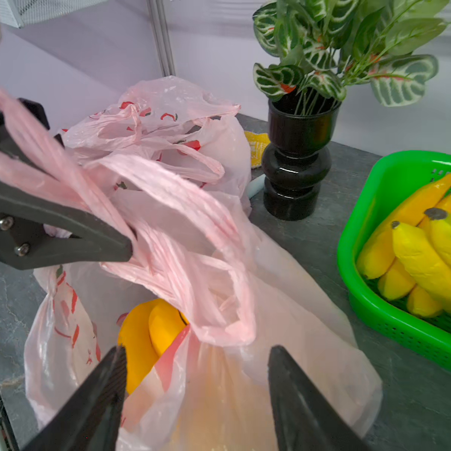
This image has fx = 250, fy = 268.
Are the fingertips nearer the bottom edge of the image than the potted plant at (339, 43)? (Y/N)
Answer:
Y
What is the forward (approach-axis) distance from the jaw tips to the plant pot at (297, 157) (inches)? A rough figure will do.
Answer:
about 12 in
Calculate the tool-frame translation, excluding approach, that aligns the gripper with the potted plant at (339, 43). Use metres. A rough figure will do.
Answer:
0.14 m to the right, then 0.12 m up
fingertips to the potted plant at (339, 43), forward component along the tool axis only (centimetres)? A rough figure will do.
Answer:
about 24 cm
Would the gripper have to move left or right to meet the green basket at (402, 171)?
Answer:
right
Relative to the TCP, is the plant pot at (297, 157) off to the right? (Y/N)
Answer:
Y
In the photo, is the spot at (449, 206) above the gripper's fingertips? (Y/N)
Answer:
Y
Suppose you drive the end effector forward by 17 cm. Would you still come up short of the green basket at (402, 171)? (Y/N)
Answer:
Y
